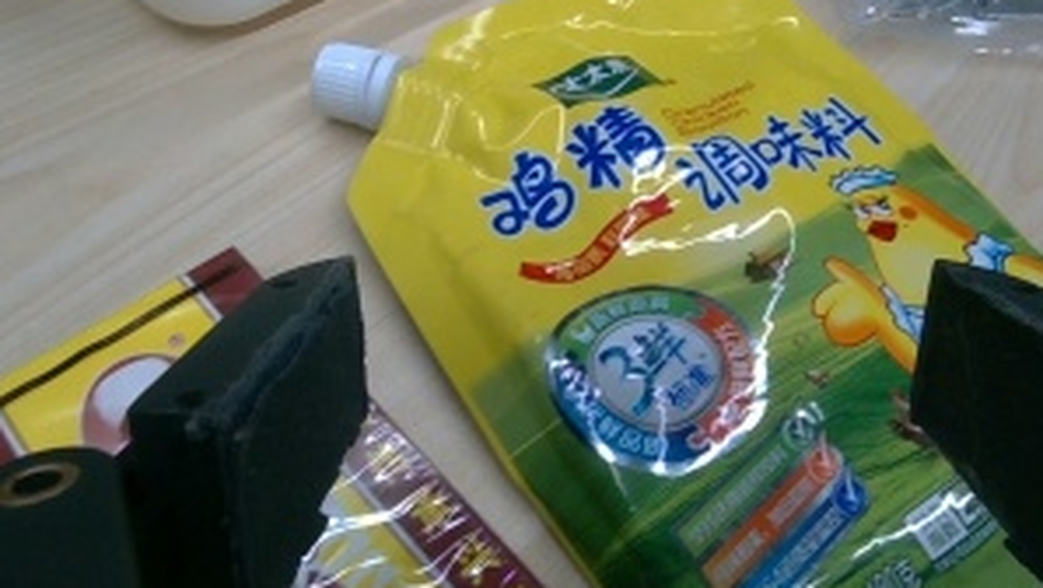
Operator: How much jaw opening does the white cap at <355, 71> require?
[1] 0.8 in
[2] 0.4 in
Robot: 1
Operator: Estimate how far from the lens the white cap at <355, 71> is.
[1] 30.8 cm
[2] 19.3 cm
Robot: 2
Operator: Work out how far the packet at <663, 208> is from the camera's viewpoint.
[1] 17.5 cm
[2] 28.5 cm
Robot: 1
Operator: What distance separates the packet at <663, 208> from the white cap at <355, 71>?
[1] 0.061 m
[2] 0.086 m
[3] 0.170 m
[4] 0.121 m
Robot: 2
